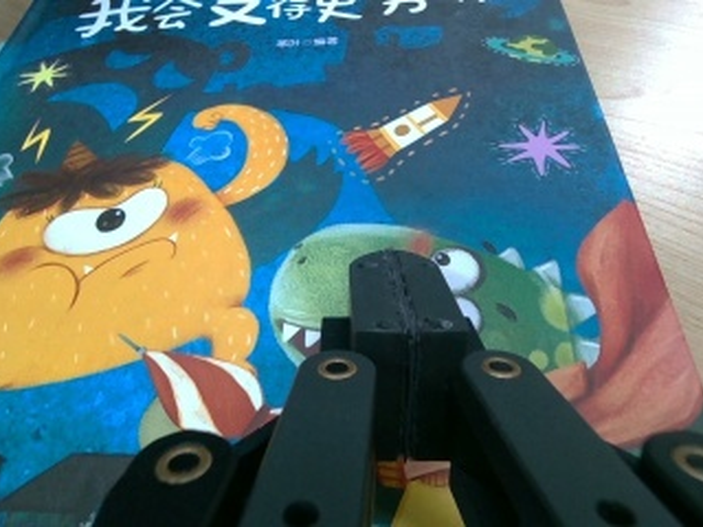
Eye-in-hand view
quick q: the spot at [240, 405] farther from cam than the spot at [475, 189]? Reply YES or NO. NO.
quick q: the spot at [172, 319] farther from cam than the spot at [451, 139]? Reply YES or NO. NO.
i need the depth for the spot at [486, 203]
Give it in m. 0.125 m.
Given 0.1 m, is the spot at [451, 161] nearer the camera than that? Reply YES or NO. NO.
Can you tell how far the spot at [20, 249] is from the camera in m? 0.135 m.
